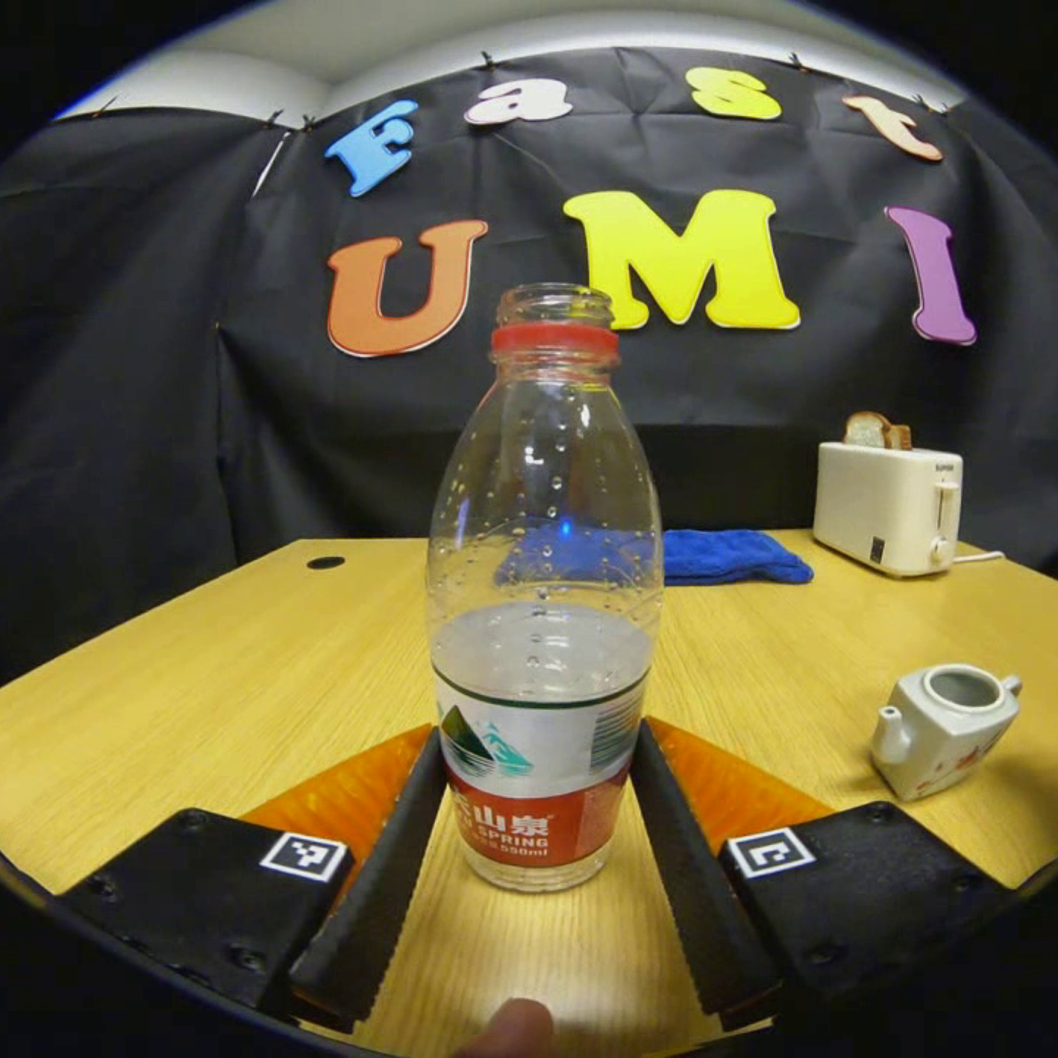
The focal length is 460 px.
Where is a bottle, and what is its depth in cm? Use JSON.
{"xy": [544, 563], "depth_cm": 9.5}
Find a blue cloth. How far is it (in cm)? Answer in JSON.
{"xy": [720, 556], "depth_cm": 45.9}
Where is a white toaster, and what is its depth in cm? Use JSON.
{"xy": [883, 487], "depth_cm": 39.4}
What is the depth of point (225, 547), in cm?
69.5
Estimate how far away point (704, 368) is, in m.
0.558
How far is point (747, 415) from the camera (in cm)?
56.0
